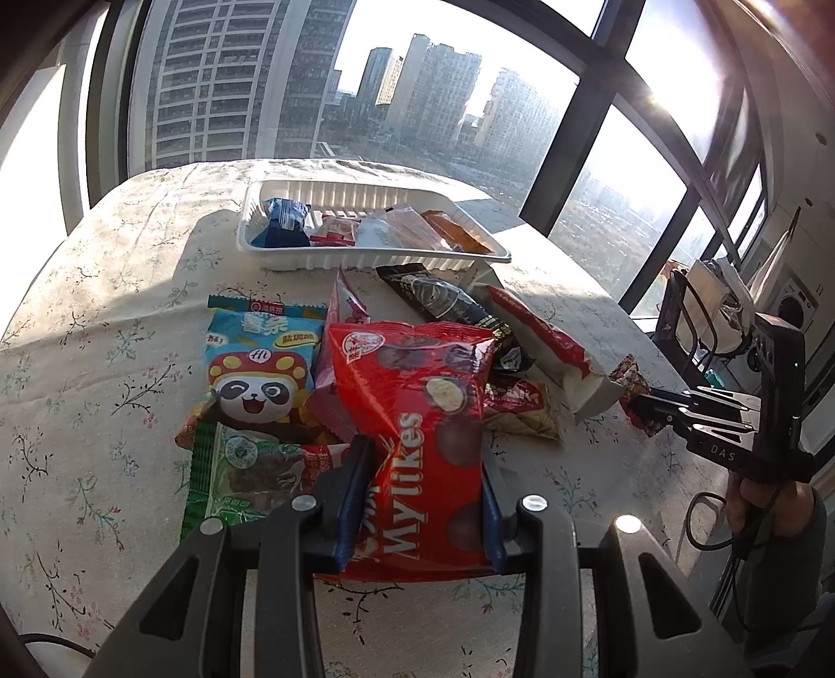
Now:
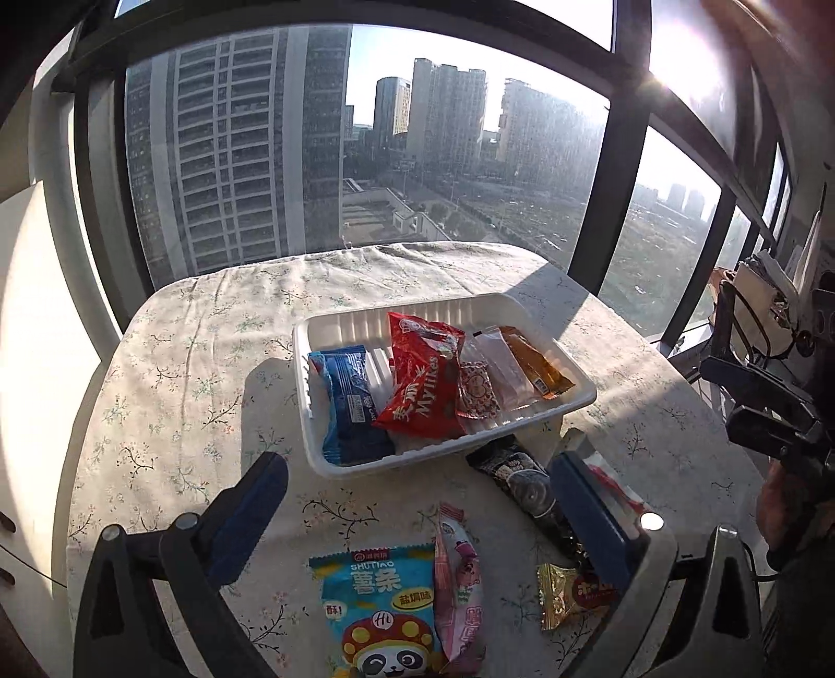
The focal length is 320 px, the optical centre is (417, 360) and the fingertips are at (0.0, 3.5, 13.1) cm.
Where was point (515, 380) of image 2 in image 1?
[430, 238]
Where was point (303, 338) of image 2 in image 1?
[255, 190]
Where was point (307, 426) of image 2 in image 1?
[242, 229]
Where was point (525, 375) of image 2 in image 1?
[442, 239]
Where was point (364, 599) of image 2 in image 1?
[247, 336]
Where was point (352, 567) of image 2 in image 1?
[246, 313]
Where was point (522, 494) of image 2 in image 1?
[425, 297]
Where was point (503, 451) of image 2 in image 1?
[411, 271]
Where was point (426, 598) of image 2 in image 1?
[308, 338]
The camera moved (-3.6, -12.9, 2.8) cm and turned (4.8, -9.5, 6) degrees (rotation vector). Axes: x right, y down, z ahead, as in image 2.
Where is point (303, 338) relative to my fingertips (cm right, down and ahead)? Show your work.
Match in image 1: (255, 190)
Lens distortion: too large to triangulate
Depth ≈ 31.6 cm
Right of the camera ≈ -11.8 cm
Down from the camera ≈ -2.3 cm
From the fingertips = (right, down, depth) - fingertips = (-11.8, -2.3, 31.6) - (0.0, 3.5, 13.1) = (-11.8, -5.8, 18.5) cm
Would closing now pinch that exact spot? no
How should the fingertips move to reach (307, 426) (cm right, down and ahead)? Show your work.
Match in image 1: (242, 229)
Lens distortion: too large to triangulate
Depth ≈ 23.0 cm
Right of the camera ≈ -8.3 cm
Down from the camera ≈ 5.1 cm
From the fingertips = (right, down, depth) - fingertips = (-8.3, 5.1, 23.0) - (0.0, 3.5, 13.1) = (-8.3, 1.6, 9.9) cm
Would closing now pinch that exact spot? no
